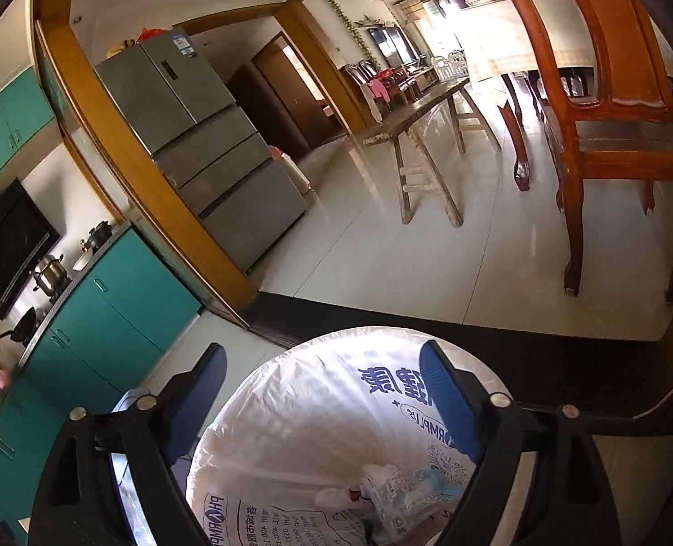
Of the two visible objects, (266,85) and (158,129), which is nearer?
(158,129)

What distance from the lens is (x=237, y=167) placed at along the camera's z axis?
1.63 m

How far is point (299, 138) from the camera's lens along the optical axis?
4354 mm

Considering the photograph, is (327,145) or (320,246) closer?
(320,246)

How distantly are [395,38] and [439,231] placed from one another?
16.341 ft

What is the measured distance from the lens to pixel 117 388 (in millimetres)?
1220

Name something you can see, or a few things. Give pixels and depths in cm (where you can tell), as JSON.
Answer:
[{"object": "clear snack wrapper", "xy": [401, 496]}, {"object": "wooden chair", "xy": [608, 132]}, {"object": "fridge", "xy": [221, 159], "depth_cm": 154.5}, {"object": "bench", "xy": [417, 114], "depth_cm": 91.5}]

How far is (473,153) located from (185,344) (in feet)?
7.00

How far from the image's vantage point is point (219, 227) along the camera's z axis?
61.95 inches

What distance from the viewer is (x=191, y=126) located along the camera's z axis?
1373mm

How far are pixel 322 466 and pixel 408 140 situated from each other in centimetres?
248.4

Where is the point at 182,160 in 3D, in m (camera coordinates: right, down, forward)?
(-0.911, -0.677, 1.369)

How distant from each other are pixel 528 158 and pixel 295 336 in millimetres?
1467

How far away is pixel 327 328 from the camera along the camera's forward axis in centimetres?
100.5

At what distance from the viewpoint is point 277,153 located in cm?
203.3

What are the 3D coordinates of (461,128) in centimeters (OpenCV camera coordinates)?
(77.9, -88.5, 141.5)

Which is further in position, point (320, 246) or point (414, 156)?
point (414, 156)

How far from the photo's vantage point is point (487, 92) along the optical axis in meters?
0.72
